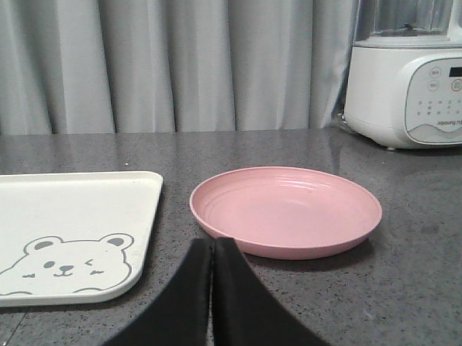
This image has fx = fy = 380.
With pixel x increasing to the right, is the tray at x=54, y=238's x-coordinate minus the image centre's x positive or negative?
Answer: negative
Pushing the tray at x=54, y=238 from its right side in the image, would it travel toward the edge or the middle of the photo?
Answer: the edge
